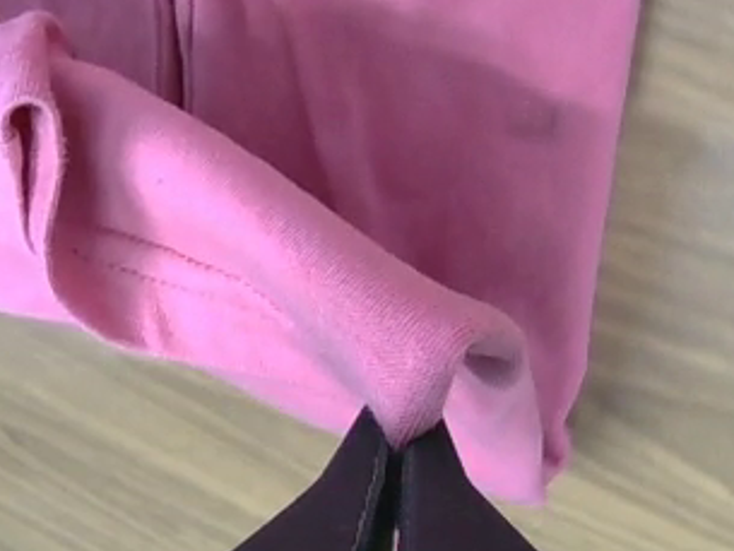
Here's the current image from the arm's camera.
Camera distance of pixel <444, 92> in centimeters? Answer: 21.4 centimeters.
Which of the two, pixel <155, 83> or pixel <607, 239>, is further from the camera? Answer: Pixel <155, 83>.
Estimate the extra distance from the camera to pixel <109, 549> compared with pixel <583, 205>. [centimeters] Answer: 17.9 centimeters.
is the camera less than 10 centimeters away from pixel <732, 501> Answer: No.
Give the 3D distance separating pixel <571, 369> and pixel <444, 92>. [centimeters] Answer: 7.3 centimeters.
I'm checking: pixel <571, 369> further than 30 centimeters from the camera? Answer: No.
